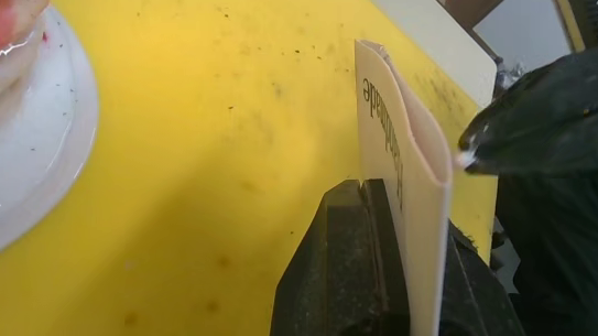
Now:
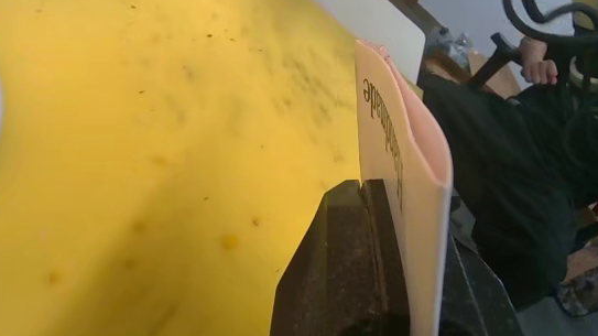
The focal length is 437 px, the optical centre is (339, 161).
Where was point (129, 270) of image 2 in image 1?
[213, 313]
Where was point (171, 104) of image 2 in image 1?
[259, 122]
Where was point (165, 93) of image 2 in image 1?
[254, 110]
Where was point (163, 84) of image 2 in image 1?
[252, 100]
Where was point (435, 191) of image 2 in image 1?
on the gripper
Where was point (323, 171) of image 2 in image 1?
hidden
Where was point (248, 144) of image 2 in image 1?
[334, 173]
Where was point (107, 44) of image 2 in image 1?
[199, 53]
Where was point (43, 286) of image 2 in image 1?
[124, 327]
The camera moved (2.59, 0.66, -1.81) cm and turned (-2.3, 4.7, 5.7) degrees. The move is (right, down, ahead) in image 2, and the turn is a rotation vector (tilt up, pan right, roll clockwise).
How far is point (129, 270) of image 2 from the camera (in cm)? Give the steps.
Same point in image 1: (213, 313)
Lens distortion: small
Corrected for the turn = (213, 313) rotated by (2.3, -4.7, -5.7) degrees = (191, 311)
Disparity in x = 191 − 129 = 62 px
Pixels from centre = 191 − 339 = -148 px
Depth = (focal length × move right − pixels from centre × move ahead) ÷ disparity = (437 × 2.59 − (-148) × (-1.81)) ÷ 62 = (1131.83 − 267.88) ÷ 62 = 863.95 ÷ 62 = 13.9 cm
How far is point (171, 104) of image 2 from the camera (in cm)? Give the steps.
Same point in image 1: (259, 122)
Lens distortion: small
Corrected for the turn = (259, 122) rotated by (2.3, -4.7, -5.7) degrees = (216, 114)
Disparity in x = 216 − 171 = 45 px
Pixels from centre = 216 − 339 = -123 px
Depth = (focal length × move right − pixels from centre × move ahead) ÷ disparity = (437 × 2.59 − (-123) × (-1.81)) ÷ 45 = (1131.83 − 222.63) ÷ 45 = 909.2 ÷ 45 = 20.2 cm
